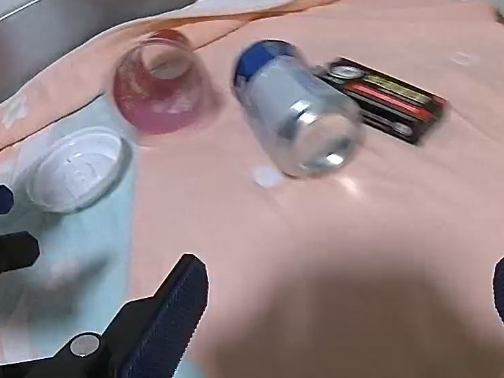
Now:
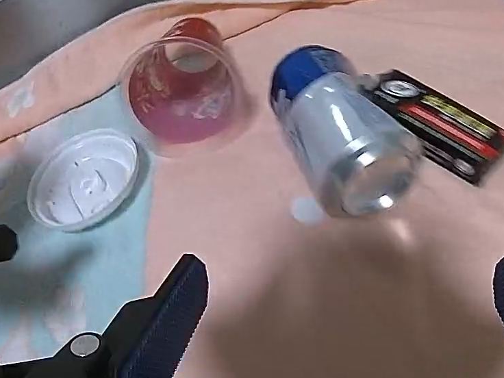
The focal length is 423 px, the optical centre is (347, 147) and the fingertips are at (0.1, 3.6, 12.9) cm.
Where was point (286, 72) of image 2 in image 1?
[245, 63]
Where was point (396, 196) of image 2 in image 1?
[344, 156]
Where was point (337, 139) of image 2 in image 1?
[284, 105]
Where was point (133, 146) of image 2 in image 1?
[118, 139]
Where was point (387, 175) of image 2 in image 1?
[332, 136]
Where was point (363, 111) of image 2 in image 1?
[306, 81]
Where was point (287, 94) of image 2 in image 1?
[245, 78]
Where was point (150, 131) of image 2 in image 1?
[133, 125]
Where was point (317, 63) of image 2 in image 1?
[269, 51]
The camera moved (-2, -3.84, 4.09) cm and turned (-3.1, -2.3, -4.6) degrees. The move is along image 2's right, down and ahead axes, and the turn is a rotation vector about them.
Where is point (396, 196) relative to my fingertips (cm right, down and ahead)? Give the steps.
Same point in image 1: (344, 156)
Lens distortion: small
Without the rotation = (344, 156) rotated by (3.1, 2.3, 4.6) degrees = (361, 134)
Shift in y = 134 - 196 = -62 px
Pixels from centre = 134 - 147 = -13 px
Depth = (focal length * move down - pixels from centre * move ahead) / shift = (423 * (-3.84) - (-13) * 4.09) / (-62) = (-1624.32 - (-53.17)) / (-62) = -1571.15 / (-62) = 25.3 cm
Right of the camera = (x - centre x) * depth / focal length = (396 - 347) * 25.3 / 423 = 2.9 cm
Down from the camera = (y - centre y) * depth / focal length = (196 - 147) * 25.3 / 423 = 2.9 cm
Offset = (right, down, depth) - fingertips = (2.9, 2.9, 25.3) - (0.1, 3.6, 12.9) = (2.8, -0.7, 12.4) cm
Between the fingers? no
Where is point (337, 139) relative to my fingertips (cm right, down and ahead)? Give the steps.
Same point in image 1: (284, 105)
Lens distortion: small
Without the rotation = (284, 105) rotated by (3.1, 2.3, 4.6) degrees = (305, 78)
Shift in y = 78 - 139 = -61 px
Pixels from centre = 78 - 147 = -69 px
Depth = (focal length * move down - pixels from centre * move ahead) / shift = (423 * (-3.84) - (-69) * 4.09) / (-61) = (-1624.32 - (-282.21)) / (-61) = -1342.11 / (-61) = 22.0 cm
Right of the camera = (x - centre x) * depth / focal length = (337 - 347) * 22.0 / 423 = -0.5 cm
Down from the camera = (y - centre y) * depth / focal length = (139 - 147) * 22.0 / 423 = -0.4 cm
Offset = (right, down, depth) - fingertips = (-0.5, -0.4, 22.0) - (0.1, 3.6, 12.9) = (-0.6, -4.0, 9.1) cm
Between the fingers? no
